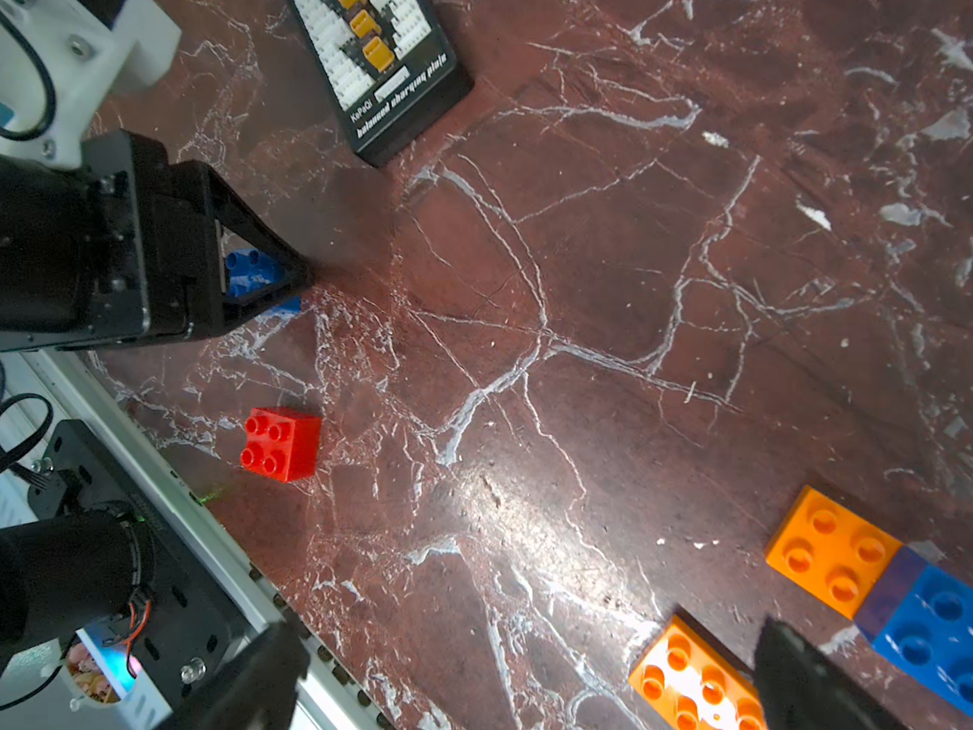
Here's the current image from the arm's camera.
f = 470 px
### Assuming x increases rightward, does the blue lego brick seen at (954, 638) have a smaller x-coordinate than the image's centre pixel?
no

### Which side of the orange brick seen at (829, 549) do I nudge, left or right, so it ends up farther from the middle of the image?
left

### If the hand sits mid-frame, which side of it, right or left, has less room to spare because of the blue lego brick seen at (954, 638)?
right

